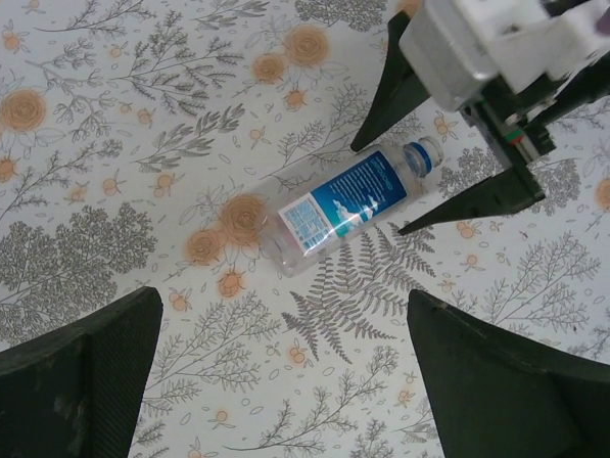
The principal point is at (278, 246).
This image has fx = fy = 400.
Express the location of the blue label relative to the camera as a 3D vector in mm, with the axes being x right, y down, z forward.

64, -42, 296

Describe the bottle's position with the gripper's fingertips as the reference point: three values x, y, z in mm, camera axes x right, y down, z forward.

18, -34, 144

